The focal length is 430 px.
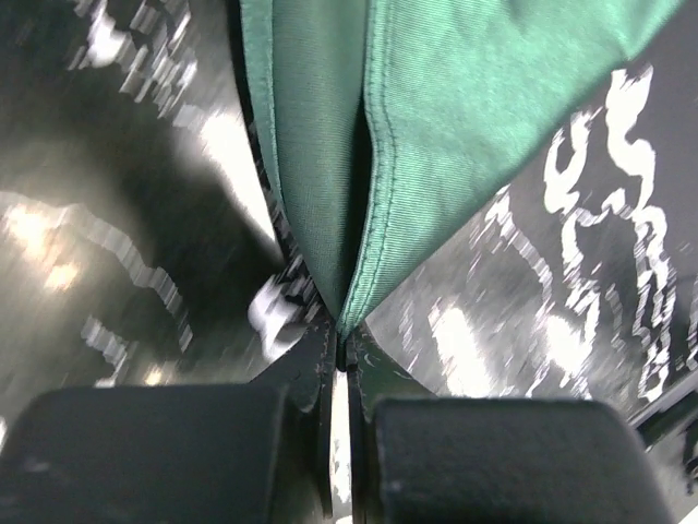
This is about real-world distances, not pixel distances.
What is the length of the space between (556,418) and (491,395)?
0.627 ft

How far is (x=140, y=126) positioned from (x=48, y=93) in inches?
0.81

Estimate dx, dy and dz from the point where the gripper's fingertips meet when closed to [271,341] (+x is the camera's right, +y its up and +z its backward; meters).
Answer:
(-0.026, -0.007, 0.002)

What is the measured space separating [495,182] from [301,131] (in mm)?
76

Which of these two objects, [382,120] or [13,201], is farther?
[382,120]

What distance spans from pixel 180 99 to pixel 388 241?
72 mm

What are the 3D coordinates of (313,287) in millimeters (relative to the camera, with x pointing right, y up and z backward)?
(-13, -7, -147)

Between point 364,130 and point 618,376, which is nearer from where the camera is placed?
point 364,130

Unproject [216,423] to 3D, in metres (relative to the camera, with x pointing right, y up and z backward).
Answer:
(-0.012, -0.014, -0.037)

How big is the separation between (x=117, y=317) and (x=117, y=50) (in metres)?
0.072

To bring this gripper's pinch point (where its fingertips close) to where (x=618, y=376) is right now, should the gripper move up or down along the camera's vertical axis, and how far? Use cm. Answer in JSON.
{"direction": "down", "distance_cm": 4.6}

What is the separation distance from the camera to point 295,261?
0.142 metres

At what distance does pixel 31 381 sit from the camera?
12.0 centimetres

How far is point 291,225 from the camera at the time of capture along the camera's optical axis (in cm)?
13.1

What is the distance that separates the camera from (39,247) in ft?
0.363

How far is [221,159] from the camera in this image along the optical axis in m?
0.123

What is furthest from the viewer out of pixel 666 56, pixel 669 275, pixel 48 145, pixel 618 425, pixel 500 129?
pixel 669 275

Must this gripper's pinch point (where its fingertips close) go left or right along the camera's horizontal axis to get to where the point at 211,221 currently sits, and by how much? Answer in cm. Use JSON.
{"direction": "left", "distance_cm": 4.0}

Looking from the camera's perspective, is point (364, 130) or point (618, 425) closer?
point (618, 425)

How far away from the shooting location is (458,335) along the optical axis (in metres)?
0.183

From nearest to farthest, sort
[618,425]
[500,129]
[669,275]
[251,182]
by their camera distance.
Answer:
[618,425]
[251,182]
[500,129]
[669,275]

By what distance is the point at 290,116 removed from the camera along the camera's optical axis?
4.69 inches

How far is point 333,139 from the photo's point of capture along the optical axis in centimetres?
12.5

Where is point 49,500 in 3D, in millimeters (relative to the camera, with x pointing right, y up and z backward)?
(-20, -16, -29)

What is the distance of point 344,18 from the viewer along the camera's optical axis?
0.117 m

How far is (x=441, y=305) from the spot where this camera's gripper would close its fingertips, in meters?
0.046
